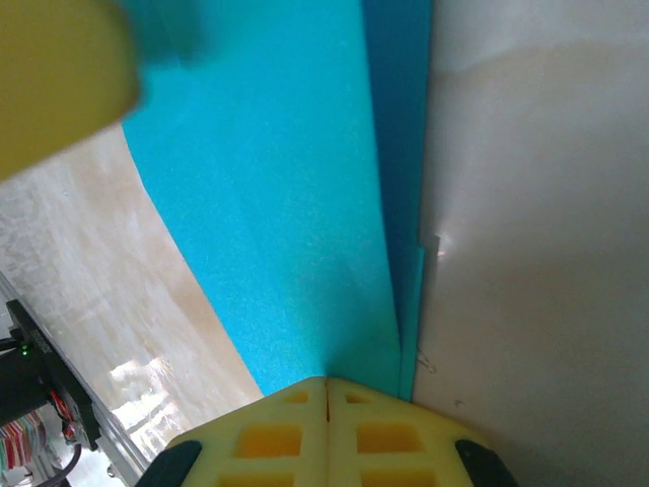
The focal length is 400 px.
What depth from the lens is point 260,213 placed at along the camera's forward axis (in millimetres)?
81

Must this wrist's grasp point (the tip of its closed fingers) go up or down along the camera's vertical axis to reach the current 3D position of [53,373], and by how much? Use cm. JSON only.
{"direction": "down", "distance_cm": 7.9}

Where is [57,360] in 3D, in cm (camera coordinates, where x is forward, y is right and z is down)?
(36.3, -24.6, 10.4)

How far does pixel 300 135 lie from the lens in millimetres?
67

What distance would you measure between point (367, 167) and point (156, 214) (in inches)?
3.47

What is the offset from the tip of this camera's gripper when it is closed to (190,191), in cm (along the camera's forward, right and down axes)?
(0.3, -3.3, -4.9)

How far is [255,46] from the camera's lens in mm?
65

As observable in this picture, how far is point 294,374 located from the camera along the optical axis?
94 millimetres

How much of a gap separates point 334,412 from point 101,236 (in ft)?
0.461

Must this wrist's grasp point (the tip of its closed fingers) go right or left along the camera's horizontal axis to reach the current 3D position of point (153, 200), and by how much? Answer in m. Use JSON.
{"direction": "left", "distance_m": 0.049}

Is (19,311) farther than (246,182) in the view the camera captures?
Yes

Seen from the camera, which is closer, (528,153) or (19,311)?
(528,153)

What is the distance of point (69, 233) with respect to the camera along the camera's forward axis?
0.666ft

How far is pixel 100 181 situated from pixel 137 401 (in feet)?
0.442

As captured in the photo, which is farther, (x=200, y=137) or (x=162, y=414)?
(x=162, y=414)

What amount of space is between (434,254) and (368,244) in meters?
0.011

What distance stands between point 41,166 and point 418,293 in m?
0.212

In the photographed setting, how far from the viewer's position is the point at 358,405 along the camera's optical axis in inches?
2.99

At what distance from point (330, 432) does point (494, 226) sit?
0.042 metres

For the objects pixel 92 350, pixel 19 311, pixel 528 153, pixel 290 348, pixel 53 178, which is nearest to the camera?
pixel 528 153

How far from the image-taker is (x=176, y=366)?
0.521 feet

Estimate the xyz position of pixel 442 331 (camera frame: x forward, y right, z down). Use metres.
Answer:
(0.067, 0.020, 0.014)

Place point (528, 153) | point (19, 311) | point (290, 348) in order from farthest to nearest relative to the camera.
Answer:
1. point (19, 311)
2. point (290, 348)
3. point (528, 153)

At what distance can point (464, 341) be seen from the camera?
0.065m

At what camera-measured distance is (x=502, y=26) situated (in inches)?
1.84

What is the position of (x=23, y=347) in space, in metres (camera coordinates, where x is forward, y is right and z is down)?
(0.382, -0.291, 0.096)

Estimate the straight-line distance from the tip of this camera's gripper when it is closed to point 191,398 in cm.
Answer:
9.0
